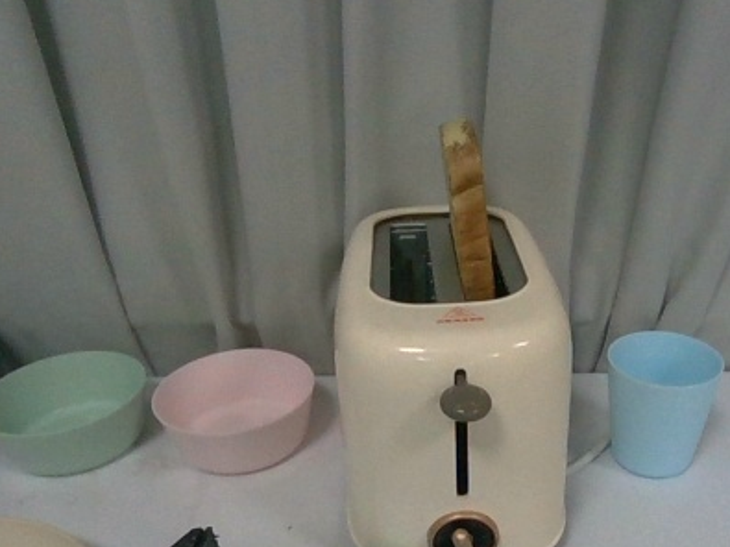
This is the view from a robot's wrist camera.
Q: Set the gripper width for the light blue cup at 668,424: how wide is it?
A: About 65 millimeters.
Q: Report the longest visible dimension of the light blue cup at 668,424.
A: About 103 millimeters.
